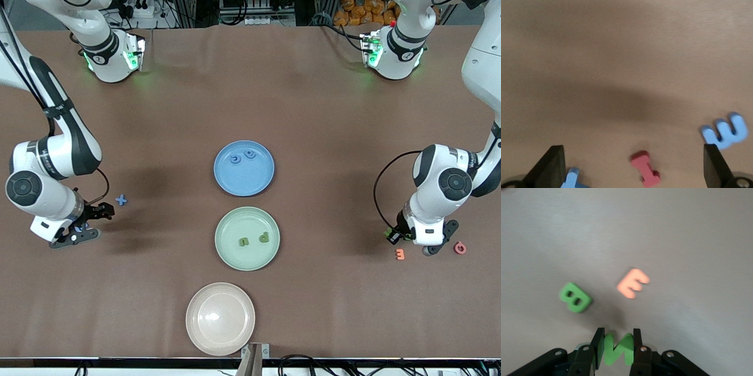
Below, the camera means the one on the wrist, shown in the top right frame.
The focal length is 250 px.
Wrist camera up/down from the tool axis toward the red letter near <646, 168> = down
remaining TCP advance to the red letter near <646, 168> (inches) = 2
